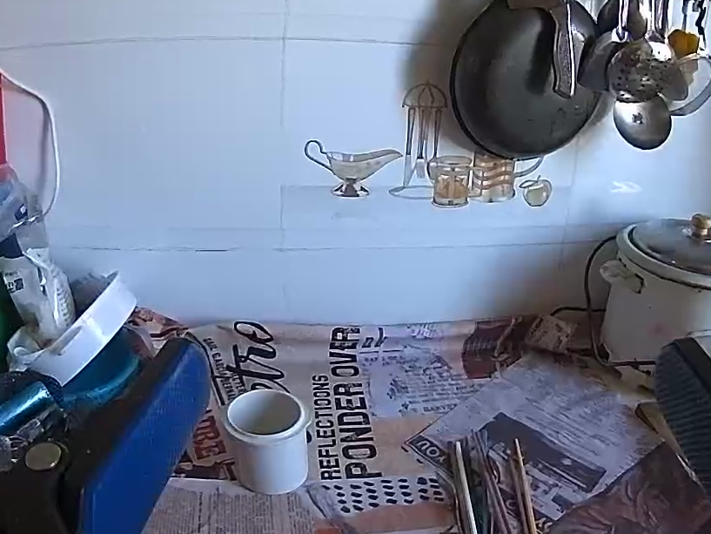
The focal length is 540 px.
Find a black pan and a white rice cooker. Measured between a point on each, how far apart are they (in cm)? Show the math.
Black pan: at (506, 107), depth ~ 69.1 cm
White rice cooker: at (680, 276), depth ~ 66.4 cm
Gap across the image ~ 32.8 cm
Depth gap = 69.1 - 66.4 = 2.7 cm
Total distance = sqrt(gap across the image**2 + depth gap**2) = sqrt(32.8**2 + 2.7**2) = 32.9 cm
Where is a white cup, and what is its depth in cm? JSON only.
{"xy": [269, 453], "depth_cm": 47.9}
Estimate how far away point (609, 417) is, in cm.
67.5
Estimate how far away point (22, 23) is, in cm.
55.2
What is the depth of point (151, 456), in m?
0.082
